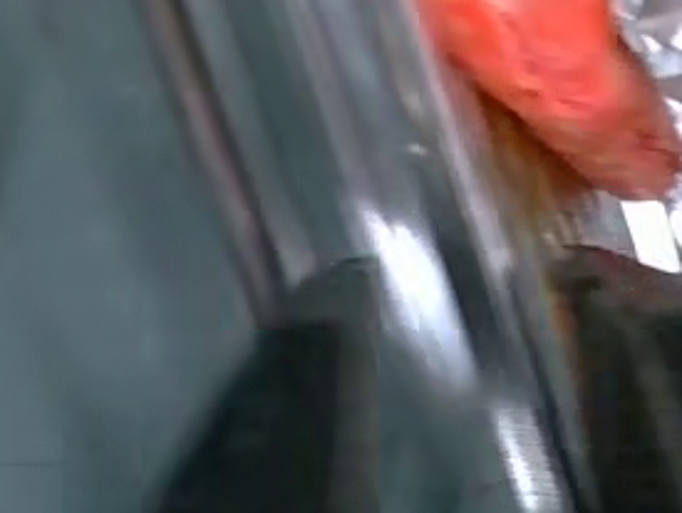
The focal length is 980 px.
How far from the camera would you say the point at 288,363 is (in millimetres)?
80

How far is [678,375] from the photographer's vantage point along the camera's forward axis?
7.2 centimetres

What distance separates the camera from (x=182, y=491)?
0.072 m

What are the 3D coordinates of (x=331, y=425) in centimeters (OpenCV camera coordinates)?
(-0.1, 1.3, 7.4)

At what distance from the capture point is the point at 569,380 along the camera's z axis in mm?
89

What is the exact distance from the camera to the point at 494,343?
3.71 inches

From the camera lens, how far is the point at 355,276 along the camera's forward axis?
9.0cm

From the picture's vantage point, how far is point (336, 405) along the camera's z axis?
7.5 cm

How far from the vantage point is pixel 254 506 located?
69 mm

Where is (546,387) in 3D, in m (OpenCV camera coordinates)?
(0.019, 0.012, 0.091)

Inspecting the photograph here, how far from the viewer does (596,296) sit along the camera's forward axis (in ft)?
0.273
